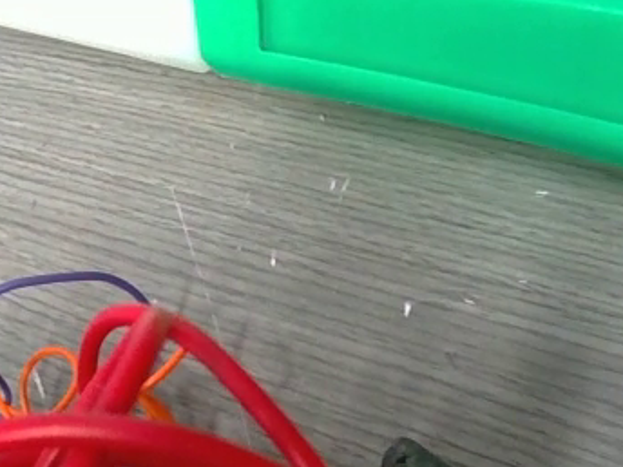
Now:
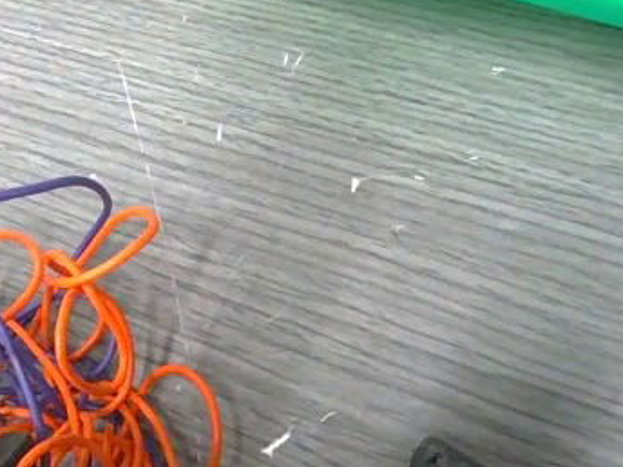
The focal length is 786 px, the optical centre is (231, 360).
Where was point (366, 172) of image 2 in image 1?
[418, 297]
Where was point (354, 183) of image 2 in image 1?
[406, 308]
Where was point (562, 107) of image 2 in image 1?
[607, 230]
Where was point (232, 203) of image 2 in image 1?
[290, 328]
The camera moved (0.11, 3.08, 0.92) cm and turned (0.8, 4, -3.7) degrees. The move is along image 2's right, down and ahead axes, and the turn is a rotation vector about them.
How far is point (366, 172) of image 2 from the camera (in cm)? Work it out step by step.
In image 1: (418, 297)
Lens distortion: small
Without the rotation = (418, 297) rotated by (-0.8, -4, 3.7) degrees = (364, 319)
Parallax in y = 319 - 172 = 147 px
Pixels from centre = 319 - 360 = -41 px
Depth = (focal length · move down - pixels from centre · move ahead) / parallax = (786 · 3.08 - (-41) · 0.92) / 147 = (2420.88 - (-37.72)) / 147 = 2458.6 / 147 = 16.7 cm
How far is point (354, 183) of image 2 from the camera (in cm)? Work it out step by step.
In image 1: (406, 308)
Lens distortion: small
Without the rotation = (406, 308) rotated by (-0.8, -4, 3.7) degrees = (352, 329)
Parallax in y = 329 - 183 = 146 px
Pixels from centre = 329 - 360 = -31 px
Depth = (focal length · move down - pixels from centre · move ahead) / parallax = (786 · 3.08 - (-31) · 0.92) / 146 = (2420.88 - (-28.52)) / 146 = 2449.4 / 146 = 16.8 cm
